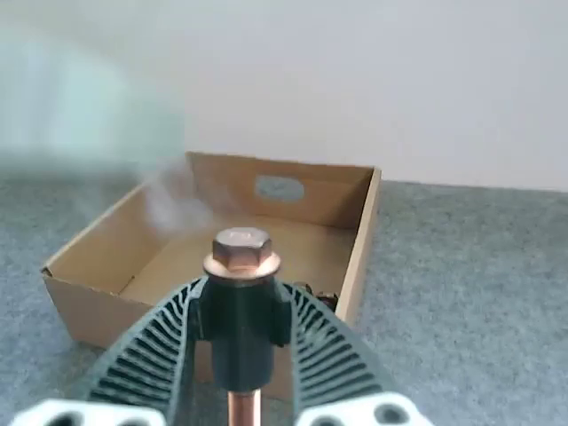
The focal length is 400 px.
The surface at <89, 17> is how far from the camera in centimetres? A rough figure will do. Digits only.
Answer:
42
Depth ordering question: the bolted sleeve at pixel <240, 336> in front of the surface at <274, 61> relative to the camera?
Answer:
Yep
Give the pixel coordinates of the cardboard box.
Answer:
<89, 265>
